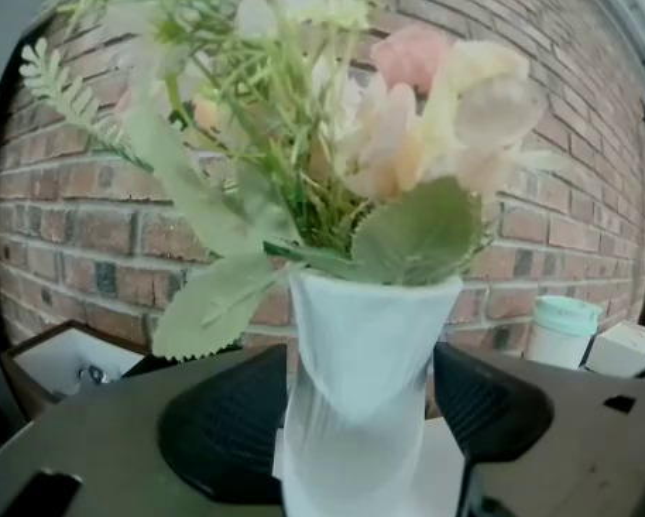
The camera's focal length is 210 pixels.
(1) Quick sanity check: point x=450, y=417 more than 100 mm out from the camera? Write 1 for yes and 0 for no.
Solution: 0
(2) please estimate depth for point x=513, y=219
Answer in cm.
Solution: It's roughly 21.2 cm from the lens.
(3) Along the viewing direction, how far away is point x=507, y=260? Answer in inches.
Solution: Somewhere near 8.7 in.
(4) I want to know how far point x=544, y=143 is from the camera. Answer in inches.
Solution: Around 7.6 in.
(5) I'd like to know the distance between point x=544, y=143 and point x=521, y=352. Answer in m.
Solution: It comes to 0.348 m.
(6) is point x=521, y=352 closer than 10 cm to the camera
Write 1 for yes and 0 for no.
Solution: 0
